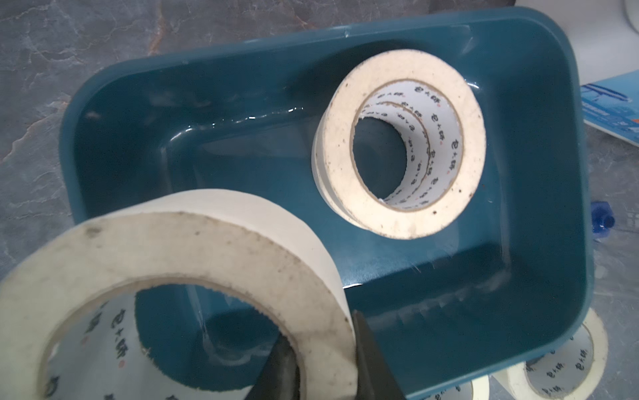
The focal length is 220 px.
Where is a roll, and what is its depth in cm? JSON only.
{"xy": [402, 88], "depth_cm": 15.2}
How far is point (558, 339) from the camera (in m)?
0.176
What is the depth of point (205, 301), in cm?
20.7
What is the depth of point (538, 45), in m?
0.175
